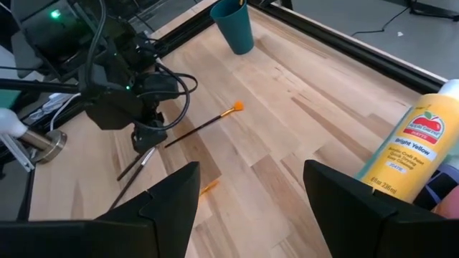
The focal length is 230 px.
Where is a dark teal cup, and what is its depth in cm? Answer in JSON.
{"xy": [234, 25], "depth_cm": 48.9}
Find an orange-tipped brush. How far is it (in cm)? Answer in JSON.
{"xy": [238, 107], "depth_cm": 46.3}
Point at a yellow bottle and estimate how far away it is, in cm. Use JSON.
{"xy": [412, 156], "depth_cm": 22.7}
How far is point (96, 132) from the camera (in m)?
0.585
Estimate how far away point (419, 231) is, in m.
0.048
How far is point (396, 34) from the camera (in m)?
1.544
